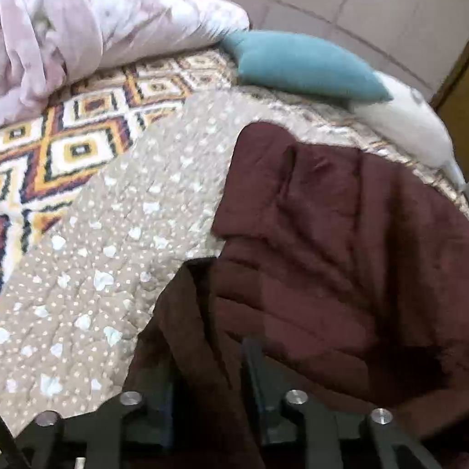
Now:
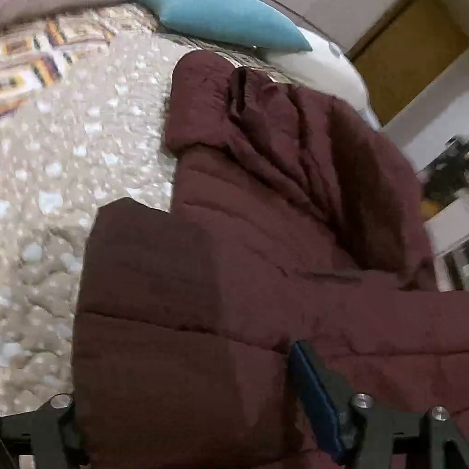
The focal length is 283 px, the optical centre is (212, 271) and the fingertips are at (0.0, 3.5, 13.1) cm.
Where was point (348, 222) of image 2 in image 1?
[389, 308]
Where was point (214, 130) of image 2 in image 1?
[256, 220]
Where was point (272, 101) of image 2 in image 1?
[325, 180]
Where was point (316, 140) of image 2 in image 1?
[369, 218]
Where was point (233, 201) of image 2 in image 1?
[265, 293]
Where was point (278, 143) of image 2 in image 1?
[321, 230]
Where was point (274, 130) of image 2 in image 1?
[323, 212]
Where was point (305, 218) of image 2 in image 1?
[342, 305]
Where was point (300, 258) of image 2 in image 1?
[326, 349]
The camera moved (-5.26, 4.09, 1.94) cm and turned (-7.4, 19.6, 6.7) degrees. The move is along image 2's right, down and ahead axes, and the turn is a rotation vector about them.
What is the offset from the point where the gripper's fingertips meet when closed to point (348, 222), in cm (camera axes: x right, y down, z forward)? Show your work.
Match in image 1: (389, 308)
Lens distortion: too large to triangulate
Estimated depth ≈ 26.0 cm
Right of the camera ≈ 13.7 cm
Down from the camera ≈ -4.9 cm
Offset = (right, down, depth) − fingertips = (13.7, -4.9, 26.0) − (0.0, 3.5, 13.1) = (13.7, -8.4, 12.9) cm
Would closing now pinch that exact spot? no
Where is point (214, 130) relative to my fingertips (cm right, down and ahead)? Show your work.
Match in image 1: (256, 220)
Lens distortion: large, but it mostly cancels out here
With the camera's turn undone = (256, 220) rotated by (7.4, -19.6, -6.7) degrees = (149, 181)
Parallax in x = 149 − 214 = -65 px
Pixels from centre = 149 − 212 = -63 px
Depth = (focal length × move right − pixels from centre × move ahead) ÷ parallax = (283 × (-5.26) − (-63) × 1.94) ÷ (-65) = (-1488.58 − (-122.22)) ÷ (-65) = -1366.36 ÷ (-65) = 21.0 cm
Right of the camera ≈ 0.1 cm
Down from the camera ≈ -11.4 cm
Offset = (right, down, depth) − fingertips = (0.1, -11.4, 21.0) − (0.0, 3.5, 13.1) = (0.1, -14.9, 7.9) cm
Would closing now pinch that exact spot? no
